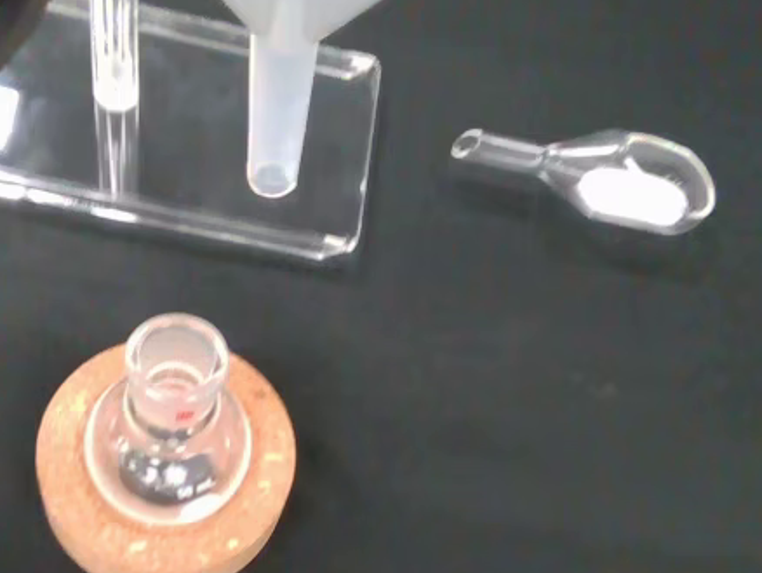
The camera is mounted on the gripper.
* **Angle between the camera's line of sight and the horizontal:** 57°
